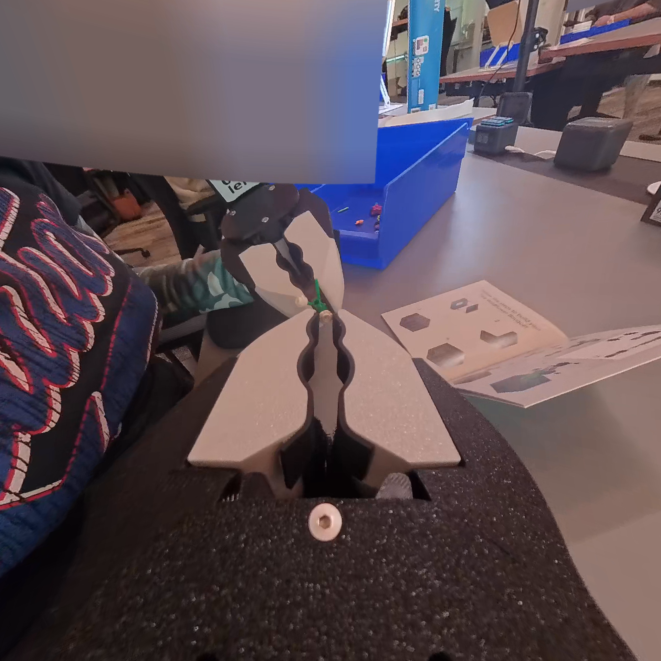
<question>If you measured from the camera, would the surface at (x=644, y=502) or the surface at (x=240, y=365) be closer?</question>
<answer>surface at (x=240, y=365)</answer>
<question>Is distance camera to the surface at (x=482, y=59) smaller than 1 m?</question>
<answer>Nope</answer>
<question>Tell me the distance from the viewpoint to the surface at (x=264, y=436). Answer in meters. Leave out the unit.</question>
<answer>0.069</answer>
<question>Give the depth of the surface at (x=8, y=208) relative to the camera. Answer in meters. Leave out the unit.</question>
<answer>0.167</answer>
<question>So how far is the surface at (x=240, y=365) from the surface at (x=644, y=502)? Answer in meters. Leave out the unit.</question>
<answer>0.217</answer>
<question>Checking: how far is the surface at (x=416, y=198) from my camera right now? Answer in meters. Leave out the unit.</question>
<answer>0.348</answer>
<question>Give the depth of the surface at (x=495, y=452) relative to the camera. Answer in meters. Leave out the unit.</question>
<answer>0.067</answer>
